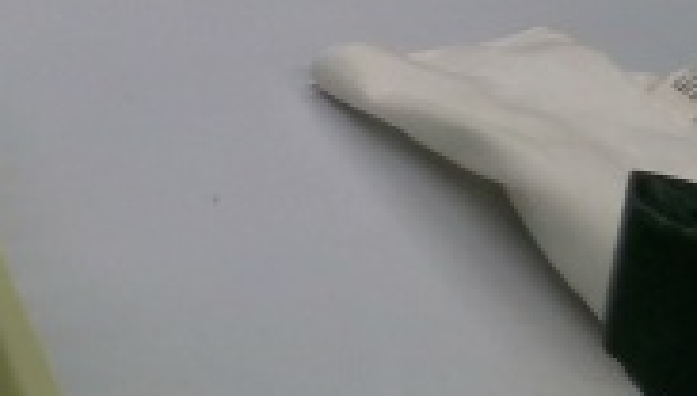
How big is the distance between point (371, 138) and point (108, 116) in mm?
105

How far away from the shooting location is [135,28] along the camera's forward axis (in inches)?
14.38

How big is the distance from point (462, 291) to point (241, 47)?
0.16 m

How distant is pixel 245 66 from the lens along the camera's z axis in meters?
0.36

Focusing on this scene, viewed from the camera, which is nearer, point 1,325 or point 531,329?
point 1,325

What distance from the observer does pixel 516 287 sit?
0.957ft

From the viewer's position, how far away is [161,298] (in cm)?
24.5

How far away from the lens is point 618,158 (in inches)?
12.56

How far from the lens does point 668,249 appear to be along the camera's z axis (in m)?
0.09

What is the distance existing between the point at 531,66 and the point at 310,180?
0.410ft

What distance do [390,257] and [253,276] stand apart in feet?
0.16

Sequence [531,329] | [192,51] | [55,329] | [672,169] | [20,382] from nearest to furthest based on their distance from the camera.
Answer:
[20,382], [55,329], [531,329], [672,169], [192,51]

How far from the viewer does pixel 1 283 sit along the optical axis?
12.9cm

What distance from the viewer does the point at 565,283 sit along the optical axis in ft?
0.98

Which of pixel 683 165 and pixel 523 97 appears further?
pixel 523 97

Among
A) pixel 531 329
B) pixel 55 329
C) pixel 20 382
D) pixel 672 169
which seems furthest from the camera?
pixel 672 169

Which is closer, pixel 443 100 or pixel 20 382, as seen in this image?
pixel 20 382

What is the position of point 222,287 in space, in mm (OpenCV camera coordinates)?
(-39, 28, 256)

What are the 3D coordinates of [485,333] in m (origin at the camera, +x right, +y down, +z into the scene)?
(0.040, 0.041, 0.271)

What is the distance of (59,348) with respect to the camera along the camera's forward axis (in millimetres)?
221

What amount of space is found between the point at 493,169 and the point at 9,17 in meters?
0.22

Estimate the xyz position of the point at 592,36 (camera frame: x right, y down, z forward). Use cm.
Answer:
(12.3, -8.5, 46.3)

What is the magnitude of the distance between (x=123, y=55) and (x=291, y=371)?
173mm
